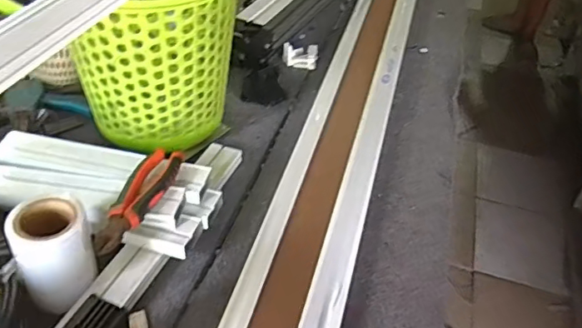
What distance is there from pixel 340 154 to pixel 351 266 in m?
0.18

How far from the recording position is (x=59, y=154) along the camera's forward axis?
25.24 inches

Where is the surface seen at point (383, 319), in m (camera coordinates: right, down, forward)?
(0.096, 0.162, 0.561)

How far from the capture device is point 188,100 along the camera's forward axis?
659mm

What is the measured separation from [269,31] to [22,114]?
0.41 metres

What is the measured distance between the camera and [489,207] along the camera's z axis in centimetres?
223.7

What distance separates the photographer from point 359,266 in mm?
599

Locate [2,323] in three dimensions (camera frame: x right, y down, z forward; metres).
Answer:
(-0.257, 0.141, 0.460)

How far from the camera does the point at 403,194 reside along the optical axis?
708 mm

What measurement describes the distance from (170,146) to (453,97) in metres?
0.50

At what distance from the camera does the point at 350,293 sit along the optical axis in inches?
22.37

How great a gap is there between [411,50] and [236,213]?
0.54 metres

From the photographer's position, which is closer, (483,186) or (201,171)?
(201,171)

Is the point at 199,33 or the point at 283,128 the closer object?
the point at 199,33

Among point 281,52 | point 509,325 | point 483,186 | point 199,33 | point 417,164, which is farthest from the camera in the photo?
point 483,186

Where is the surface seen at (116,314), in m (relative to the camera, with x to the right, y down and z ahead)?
(-0.146, 0.125, 0.435)

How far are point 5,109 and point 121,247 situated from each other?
1.060 ft

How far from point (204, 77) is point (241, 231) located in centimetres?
19.8

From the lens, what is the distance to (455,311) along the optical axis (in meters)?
1.79

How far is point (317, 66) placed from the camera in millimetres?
917

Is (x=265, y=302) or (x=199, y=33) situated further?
(x=199, y=33)

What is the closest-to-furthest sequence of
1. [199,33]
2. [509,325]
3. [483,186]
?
[199,33] < [509,325] < [483,186]

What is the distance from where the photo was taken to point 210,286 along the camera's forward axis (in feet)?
1.86
